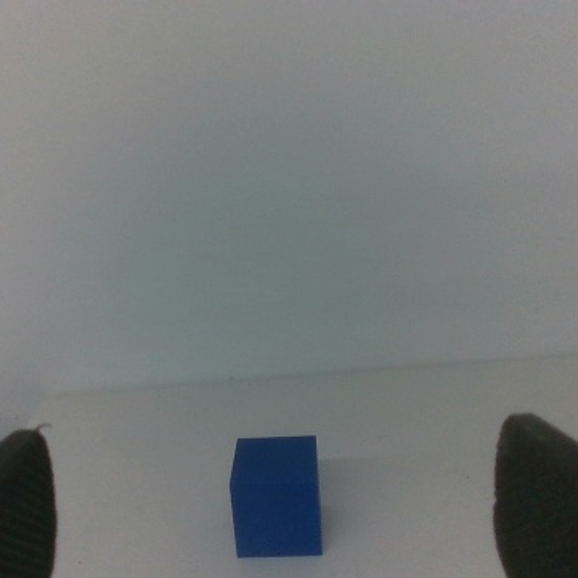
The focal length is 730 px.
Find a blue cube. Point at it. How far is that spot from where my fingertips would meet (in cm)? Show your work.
Where the fingertips would meet: at (273, 478), depth ~ 11.9 cm
Blue cube: at (275, 496), depth ~ 41.3 cm
Forward = object depth - fingertip depth = 41.3 - 11.9 = 29.4 cm
Right of the fingertips ~ 1.1 cm
Down from the fingertips ~ 8.7 cm
Total distance = sqrt(forward**2 + right**2 + down**2) = sqrt(29.4**2 + 1.1**2 + 8.7**2) = 30.7 cm
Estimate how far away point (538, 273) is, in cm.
63.0
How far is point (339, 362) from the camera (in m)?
0.655
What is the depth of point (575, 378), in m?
0.612
